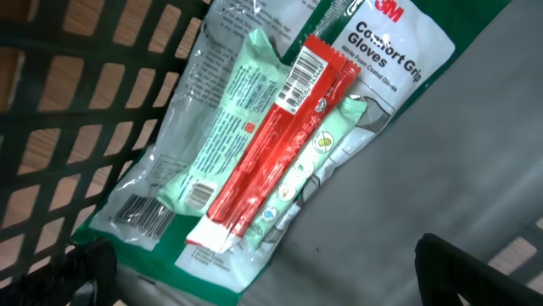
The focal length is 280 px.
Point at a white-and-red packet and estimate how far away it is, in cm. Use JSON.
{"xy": [323, 73], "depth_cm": 14.2}
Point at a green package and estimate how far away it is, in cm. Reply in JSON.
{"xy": [342, 118], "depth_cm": 15.9}
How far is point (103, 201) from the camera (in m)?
0.194
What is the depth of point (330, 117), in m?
0.157
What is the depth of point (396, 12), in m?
0.146
